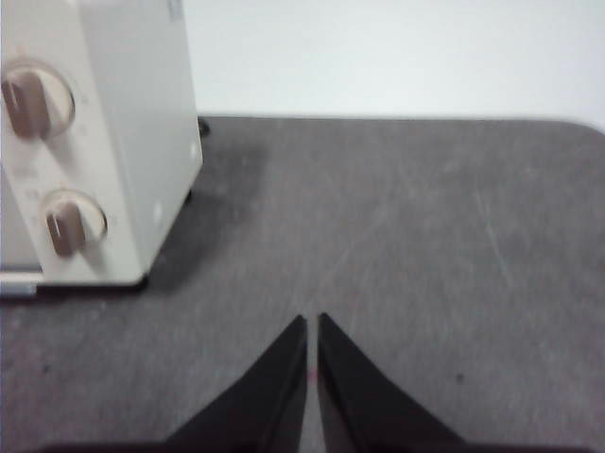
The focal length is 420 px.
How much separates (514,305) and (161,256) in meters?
0.277

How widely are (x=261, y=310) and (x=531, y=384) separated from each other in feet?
0.575

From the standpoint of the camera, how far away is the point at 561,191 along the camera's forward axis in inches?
18.43

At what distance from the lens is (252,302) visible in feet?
1.012

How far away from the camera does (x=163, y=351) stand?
26.9 centimetres

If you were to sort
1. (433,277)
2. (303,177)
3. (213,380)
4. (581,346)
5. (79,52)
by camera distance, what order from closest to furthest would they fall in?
(79,52) → (213,380) → (581,346) → (433,277) → (303,177)

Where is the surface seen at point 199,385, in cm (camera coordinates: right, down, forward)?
(-6.4, 9.3, 24.8)

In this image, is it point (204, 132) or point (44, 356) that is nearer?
point (44, 356)

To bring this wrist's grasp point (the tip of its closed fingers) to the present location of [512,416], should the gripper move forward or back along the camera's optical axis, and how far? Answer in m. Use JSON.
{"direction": "forward", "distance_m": 0.110}

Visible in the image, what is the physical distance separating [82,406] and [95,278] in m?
0.082

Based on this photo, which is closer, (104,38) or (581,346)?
(104,38)

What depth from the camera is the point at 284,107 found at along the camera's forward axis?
68.7cm

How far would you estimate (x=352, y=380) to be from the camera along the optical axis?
0.083 meters

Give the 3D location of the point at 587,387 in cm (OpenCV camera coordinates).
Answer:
(16.3, 9.5, 25.0)

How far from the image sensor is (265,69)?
2.152ft

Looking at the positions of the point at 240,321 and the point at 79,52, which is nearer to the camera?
the point at 79,52

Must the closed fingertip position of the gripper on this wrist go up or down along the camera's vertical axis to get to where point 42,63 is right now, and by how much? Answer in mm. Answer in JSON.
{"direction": "up", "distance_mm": 109}

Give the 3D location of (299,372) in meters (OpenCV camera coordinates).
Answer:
(-0.002, 0.033, 0.096)

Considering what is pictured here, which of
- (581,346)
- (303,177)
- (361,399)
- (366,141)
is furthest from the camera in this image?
(366,141)

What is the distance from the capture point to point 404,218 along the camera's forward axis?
0.414 m

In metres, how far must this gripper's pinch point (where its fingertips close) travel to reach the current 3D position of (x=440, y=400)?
0.155

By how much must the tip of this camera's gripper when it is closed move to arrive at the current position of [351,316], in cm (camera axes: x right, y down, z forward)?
(2.8, 3.4, 17.4)

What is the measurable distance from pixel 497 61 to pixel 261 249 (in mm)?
517

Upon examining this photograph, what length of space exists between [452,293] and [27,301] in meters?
0.308

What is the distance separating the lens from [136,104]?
0.870ft

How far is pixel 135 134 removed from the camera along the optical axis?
0.264 m

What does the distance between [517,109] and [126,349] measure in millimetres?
675
